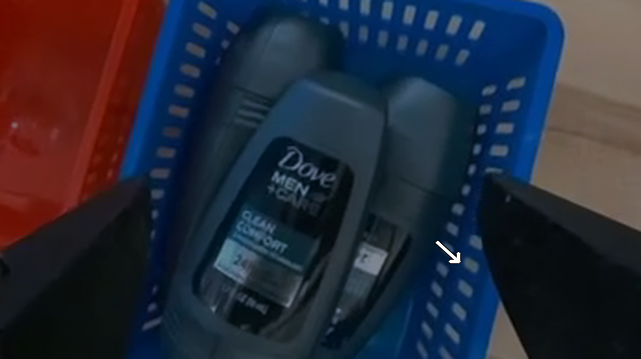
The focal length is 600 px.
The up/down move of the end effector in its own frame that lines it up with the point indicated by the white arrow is 5.2 cm down.
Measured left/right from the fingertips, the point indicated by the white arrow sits 4.6 cm right.
